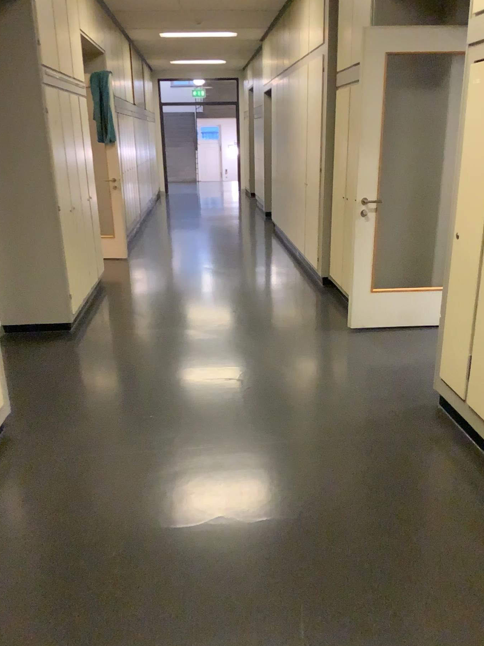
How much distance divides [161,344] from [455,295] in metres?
2.20

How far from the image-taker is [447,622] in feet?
5.87

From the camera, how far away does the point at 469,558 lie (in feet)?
6.74

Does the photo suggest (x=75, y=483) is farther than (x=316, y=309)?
No

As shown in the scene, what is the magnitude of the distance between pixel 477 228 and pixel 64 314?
318 cm

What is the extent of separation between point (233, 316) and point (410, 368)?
162 cm

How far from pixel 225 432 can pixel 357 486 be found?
0.78 metres

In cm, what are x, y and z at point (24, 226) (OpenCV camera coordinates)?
(-165, -74, 431)

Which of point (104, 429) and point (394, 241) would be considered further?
point (394, 241)

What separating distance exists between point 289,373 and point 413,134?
6.98ft

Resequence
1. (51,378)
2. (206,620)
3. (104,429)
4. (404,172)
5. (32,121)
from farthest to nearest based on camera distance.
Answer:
(404,172) → (32,121) → (51,378) → (104,429) → (206,620)

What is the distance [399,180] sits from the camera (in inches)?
171

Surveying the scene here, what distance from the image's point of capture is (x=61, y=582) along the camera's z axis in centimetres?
199

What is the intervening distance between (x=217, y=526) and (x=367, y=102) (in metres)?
3.07

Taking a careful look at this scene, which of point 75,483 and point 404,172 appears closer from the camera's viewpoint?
point 75,483

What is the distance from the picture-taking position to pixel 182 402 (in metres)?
3.31

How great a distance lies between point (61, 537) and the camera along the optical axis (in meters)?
2.22

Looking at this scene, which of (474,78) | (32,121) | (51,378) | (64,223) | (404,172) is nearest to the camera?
(474,78)

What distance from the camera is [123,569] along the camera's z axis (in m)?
2.05

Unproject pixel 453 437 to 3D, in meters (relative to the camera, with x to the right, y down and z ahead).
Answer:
(1.06, 0.58, 2.84)

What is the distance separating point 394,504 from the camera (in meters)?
2.35

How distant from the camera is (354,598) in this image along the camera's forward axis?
1893 mm

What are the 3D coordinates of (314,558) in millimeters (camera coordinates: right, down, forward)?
(263, 861, 2074)
